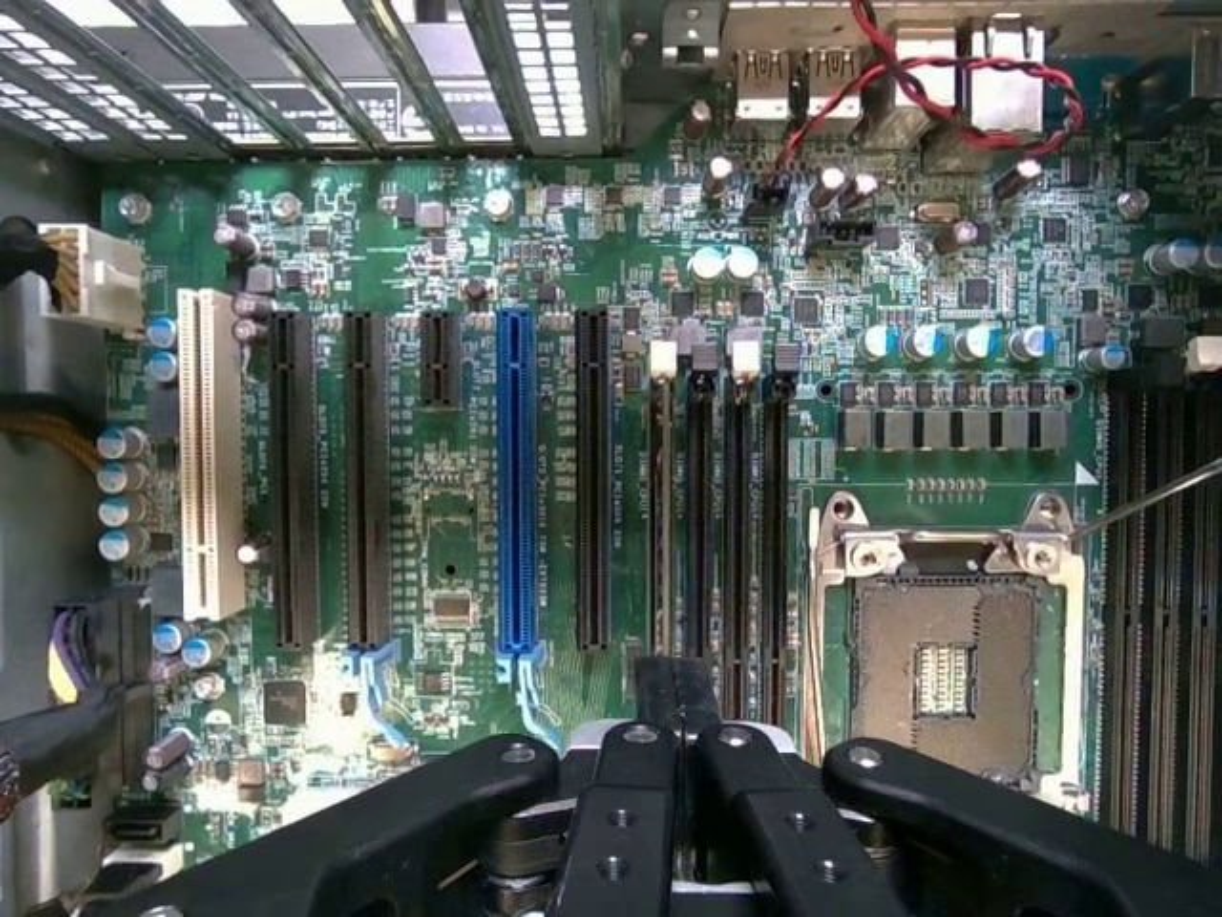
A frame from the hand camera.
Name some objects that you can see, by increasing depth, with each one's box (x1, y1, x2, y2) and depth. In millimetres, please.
black cable: [65, 611, 95, 674], 177 mm
white power connector: [38, 224, 145, 332], 185 mm
green motherboard: [103, 124, 1203, 862], 199 mm

